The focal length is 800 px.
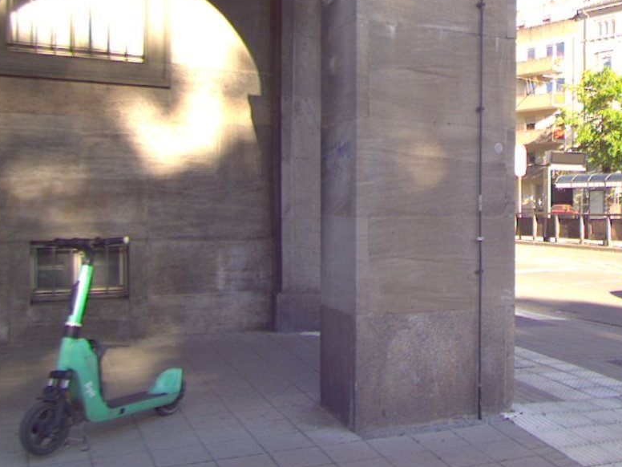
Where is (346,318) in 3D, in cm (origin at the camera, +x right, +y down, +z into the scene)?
(25, 53, 523)

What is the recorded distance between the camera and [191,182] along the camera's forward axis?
8.19 m

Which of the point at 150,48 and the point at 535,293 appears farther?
the point at 535,293

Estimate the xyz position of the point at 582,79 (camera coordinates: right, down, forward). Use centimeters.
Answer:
(1798, -989, 5060)

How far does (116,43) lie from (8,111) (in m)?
1.19

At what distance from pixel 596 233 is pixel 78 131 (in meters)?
20.5

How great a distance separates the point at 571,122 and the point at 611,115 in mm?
4080

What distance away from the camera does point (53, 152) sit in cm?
780

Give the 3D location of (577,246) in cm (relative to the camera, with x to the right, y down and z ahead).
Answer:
(868, 43, 2495)

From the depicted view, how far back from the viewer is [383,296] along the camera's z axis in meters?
5.10

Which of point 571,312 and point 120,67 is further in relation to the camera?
point 571,312

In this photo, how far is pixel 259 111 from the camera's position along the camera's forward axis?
8380 millimetres

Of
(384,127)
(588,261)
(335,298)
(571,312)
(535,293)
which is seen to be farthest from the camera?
(588,261)

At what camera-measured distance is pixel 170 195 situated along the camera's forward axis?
8125 mm

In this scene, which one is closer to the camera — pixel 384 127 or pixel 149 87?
pixel 384 127

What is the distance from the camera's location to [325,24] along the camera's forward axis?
18.2 ft

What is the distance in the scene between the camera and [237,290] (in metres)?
8.34

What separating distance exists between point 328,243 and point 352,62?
122 centimetres

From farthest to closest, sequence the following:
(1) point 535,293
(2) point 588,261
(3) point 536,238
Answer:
(3) point 536,238 → (2) point 588,261 → (1) point 535,293

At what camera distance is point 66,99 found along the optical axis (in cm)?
782

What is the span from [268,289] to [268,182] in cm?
105

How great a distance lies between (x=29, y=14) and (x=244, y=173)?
7.57 feet

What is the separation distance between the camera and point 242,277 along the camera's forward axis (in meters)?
8.37
